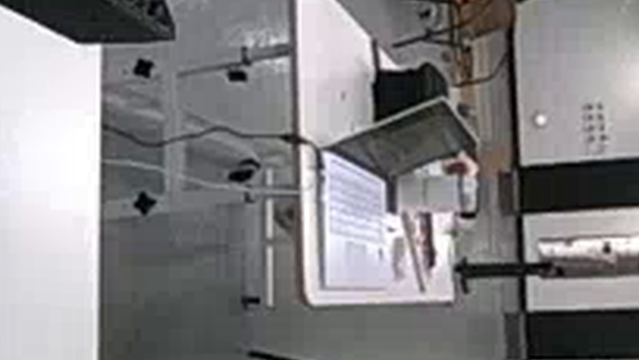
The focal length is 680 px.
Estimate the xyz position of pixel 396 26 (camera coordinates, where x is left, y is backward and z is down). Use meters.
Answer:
(-0.510, -4.433, -0.983)

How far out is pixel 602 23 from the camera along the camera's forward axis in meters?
7.910

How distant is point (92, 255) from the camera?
58.9cm

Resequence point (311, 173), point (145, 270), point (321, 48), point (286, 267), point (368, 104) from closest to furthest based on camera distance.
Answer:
point (311, 173) < point (321, 48) < point (368, 104) < point (145, 270) < point (286, 267)

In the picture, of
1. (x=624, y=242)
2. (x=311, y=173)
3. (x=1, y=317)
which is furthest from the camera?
(x=624, y=242)

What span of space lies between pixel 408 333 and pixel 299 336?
1642mm

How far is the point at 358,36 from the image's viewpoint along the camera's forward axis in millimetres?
1505

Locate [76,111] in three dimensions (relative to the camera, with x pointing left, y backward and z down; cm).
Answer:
(19.3, -59.1, -5.4)

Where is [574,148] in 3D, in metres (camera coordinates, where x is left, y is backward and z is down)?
(-3.076, -7.878, -0.385)

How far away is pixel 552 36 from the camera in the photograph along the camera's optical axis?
815.1cm

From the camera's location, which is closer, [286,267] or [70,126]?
[70,126]

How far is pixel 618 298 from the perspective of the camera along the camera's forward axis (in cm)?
745.7

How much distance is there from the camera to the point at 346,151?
1258mm

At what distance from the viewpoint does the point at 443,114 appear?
1197 mm

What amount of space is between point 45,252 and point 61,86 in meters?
0.133

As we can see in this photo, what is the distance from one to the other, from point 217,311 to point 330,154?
1.100 metres

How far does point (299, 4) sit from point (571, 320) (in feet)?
24.243

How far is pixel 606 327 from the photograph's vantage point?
294.77 inches

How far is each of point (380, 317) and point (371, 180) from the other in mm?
2372

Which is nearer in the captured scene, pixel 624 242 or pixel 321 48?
pixel 321 48

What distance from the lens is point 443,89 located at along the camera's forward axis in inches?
60.57

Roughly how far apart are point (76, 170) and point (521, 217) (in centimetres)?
797.5
